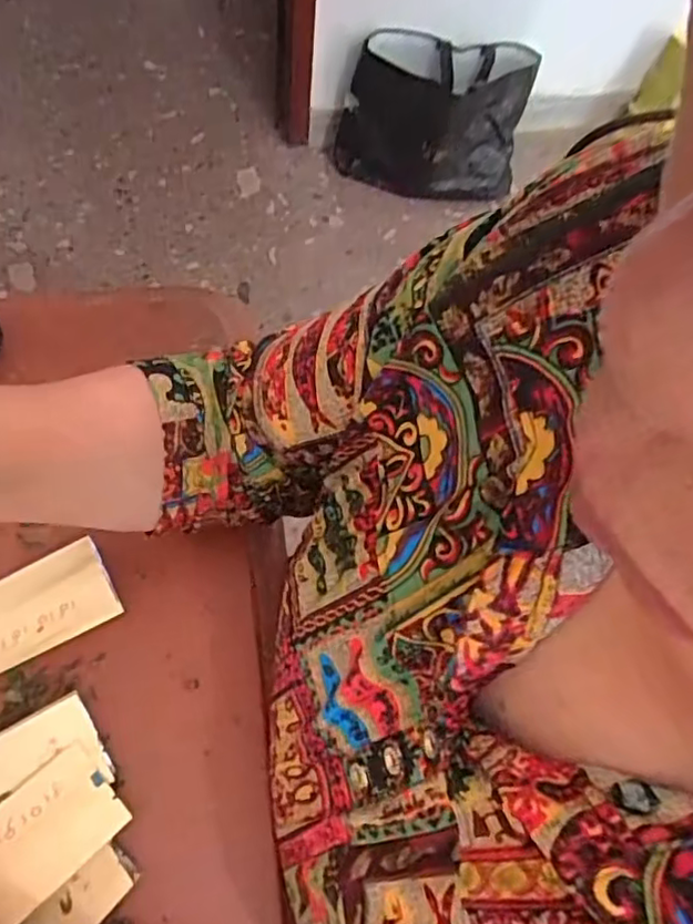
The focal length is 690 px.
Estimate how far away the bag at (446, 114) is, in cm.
137.0
